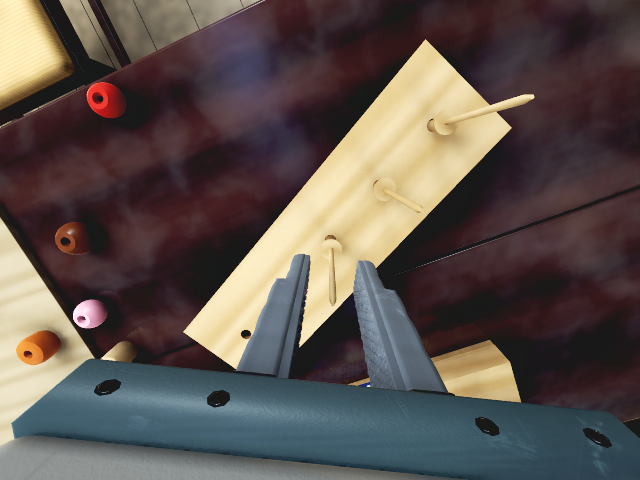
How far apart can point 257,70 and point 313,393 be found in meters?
0.290

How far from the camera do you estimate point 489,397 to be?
0.321 metres

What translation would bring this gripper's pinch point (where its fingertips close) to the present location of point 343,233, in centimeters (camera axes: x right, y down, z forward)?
(1.3, -2.9, 7.2)

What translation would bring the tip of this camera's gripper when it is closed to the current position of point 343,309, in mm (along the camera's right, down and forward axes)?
(18, 55, 136)

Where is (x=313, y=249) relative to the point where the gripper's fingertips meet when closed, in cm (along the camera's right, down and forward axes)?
(-1.4, -1.4, 7.6)

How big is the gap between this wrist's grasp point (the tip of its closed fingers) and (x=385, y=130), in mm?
132

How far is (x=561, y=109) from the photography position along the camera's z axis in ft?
0.930

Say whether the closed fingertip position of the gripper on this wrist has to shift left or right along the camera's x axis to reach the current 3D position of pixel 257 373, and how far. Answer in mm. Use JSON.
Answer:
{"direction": "left", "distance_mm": 26}

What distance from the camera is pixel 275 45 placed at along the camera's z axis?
27.6cm

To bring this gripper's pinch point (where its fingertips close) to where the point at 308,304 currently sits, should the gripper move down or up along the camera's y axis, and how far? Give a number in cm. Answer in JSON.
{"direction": "down", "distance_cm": 4.0}

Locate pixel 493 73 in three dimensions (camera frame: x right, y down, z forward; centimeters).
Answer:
(15.7, -15.1, 27.7)

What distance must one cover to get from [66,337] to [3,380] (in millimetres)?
109

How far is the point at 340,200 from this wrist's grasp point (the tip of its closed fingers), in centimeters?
8.7

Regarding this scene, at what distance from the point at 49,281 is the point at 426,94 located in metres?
0.431

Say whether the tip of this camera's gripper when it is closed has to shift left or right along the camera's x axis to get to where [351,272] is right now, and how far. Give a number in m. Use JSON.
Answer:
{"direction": "right", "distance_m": 0.021}

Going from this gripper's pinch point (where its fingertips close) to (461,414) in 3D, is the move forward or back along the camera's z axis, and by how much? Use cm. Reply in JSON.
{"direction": "back", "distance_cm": 13.8}

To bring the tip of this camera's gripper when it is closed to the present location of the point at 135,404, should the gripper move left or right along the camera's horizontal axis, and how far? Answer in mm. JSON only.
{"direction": "left", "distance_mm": 46}

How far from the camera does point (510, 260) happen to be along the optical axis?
32.3cm

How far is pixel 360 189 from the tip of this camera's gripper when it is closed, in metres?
0.095

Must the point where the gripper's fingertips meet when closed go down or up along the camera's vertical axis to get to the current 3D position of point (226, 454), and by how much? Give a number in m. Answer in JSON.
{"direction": "down", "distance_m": 0.017}
